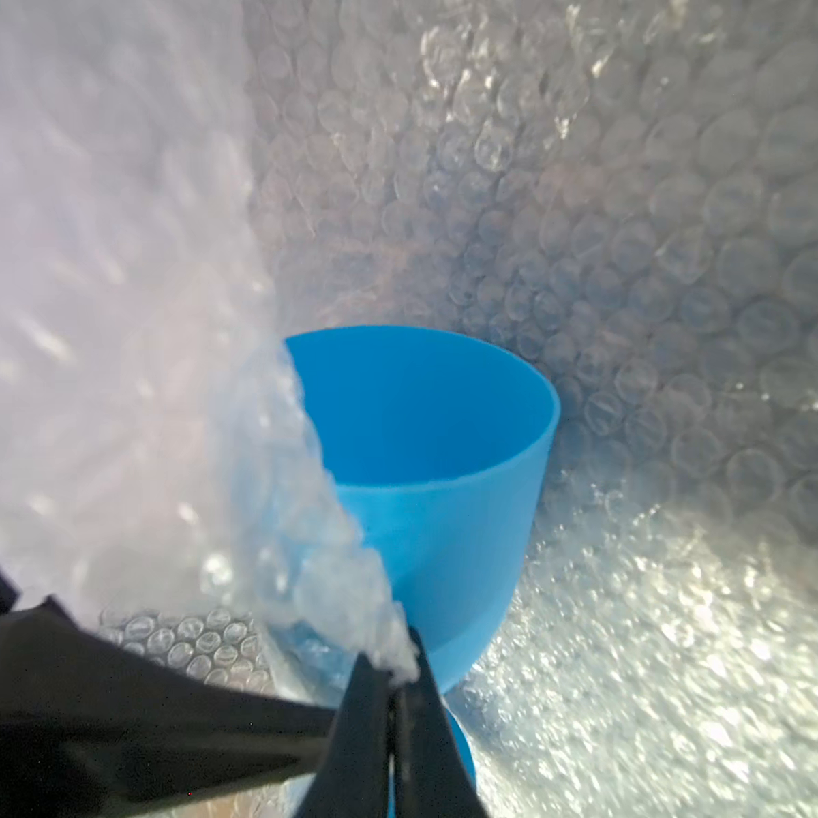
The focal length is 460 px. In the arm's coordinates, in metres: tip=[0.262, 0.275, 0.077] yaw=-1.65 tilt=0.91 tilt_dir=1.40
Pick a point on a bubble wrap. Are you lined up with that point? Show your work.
Bubble wrap: at (712, 200)
Going straight down, the gripper lands at: (570, 527)
Error right in the image ≈ 0.017 m
Error up in the image ≈ 0.083 m
Image right, in the arm's axes = (cos(yaw), sin(yaw)) = (cos(-1.65), sin(-1.65)) = (-0.079, -0.997)
Image up, in the arm's axes = (-sin(yaw), cos(yaw)) = (0.997, -0.079)
Move = error right × image right + error up × image up = 0.017 × (-0.079, -0.997) + 0.083 × (0.997, -0.079) = (0.081, -0.024) m
New position = tip + move = (0.262, 0.275) + (0.081, -0.024) = (0.343, 0.251) m
Distance to move = √(0.081² + (-0.024)²) = 0.084 m
Lined up (within 0.02 m)? 0.084 ≥ 0.02, so no
